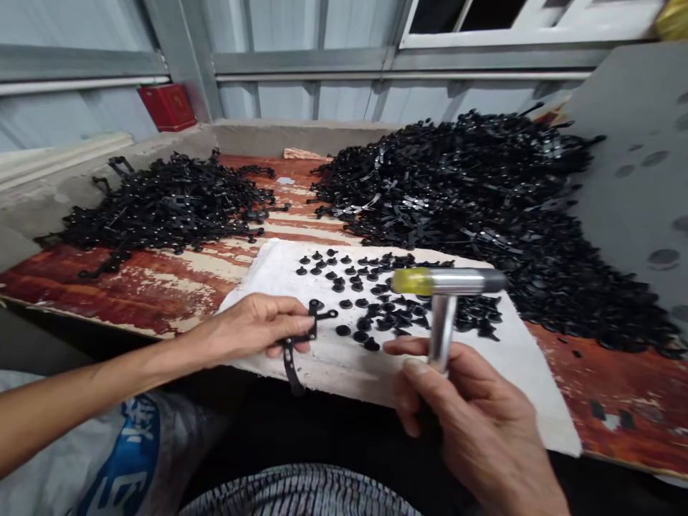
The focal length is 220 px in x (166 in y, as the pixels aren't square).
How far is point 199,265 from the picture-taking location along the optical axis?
12.60 inches

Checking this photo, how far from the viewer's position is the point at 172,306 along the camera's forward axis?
0.842 ft

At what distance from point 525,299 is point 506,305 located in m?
0.050

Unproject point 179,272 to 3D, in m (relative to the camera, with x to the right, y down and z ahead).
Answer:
(-0.260, 0.032, 0.303)

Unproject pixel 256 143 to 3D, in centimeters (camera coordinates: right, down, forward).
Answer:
(-29.4, -51.6, 70.9)

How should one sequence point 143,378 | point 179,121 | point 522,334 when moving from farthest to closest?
point 179,121 → point 522,334 → point 143,378

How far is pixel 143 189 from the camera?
1.101 feet

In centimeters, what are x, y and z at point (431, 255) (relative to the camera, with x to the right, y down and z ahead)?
(12.5, -0.4, 39.0)

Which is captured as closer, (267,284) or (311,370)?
(311,370)

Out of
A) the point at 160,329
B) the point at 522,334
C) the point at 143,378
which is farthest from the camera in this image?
the point at 522,334

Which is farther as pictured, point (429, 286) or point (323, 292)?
point (323, 292)

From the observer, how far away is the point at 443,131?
579 mm

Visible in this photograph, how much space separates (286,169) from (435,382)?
2.448 feet

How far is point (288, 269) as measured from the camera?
0.325m

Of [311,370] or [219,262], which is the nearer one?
[311,370]

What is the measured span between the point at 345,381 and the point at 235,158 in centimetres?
87.0

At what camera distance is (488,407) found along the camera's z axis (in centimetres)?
16.8

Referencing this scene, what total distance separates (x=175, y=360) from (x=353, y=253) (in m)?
0.296

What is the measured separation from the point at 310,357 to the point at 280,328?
0.085m

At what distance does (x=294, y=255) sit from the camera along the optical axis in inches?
13.71

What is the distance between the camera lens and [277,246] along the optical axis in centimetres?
35.8

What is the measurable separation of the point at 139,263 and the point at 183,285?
11.2cm

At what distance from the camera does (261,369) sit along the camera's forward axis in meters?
0.228
